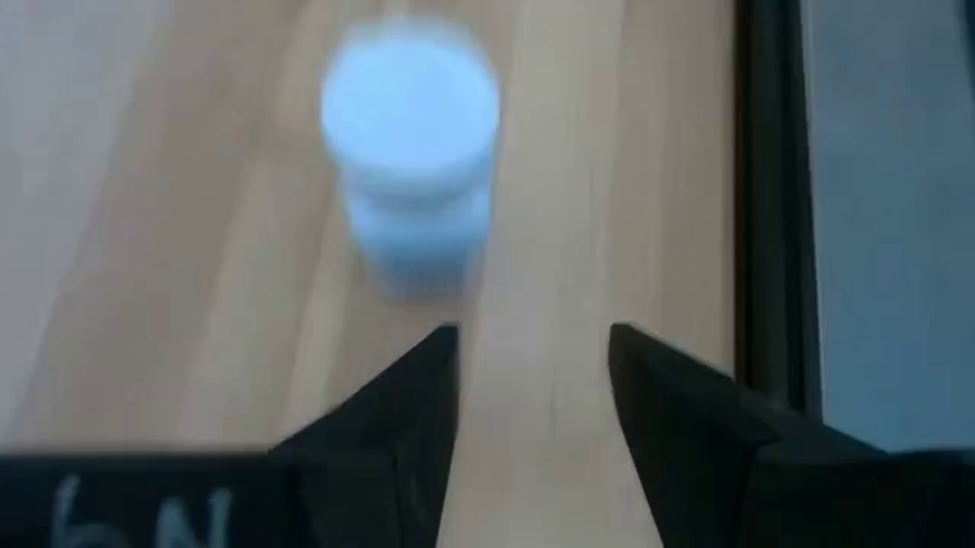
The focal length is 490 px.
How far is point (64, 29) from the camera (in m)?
0.20
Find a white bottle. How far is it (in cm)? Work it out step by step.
Pixel: (409, 152)
Opposite edges: (331, 157), (494, 157)
Span in the image = 494 - 331 = 163 px
True span: about 3.6 cm
Depth = focal length * true span / span in the image = 490 * 3.6 / 163 = 10.8 cm
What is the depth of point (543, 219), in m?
0.20
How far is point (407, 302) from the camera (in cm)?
18.0
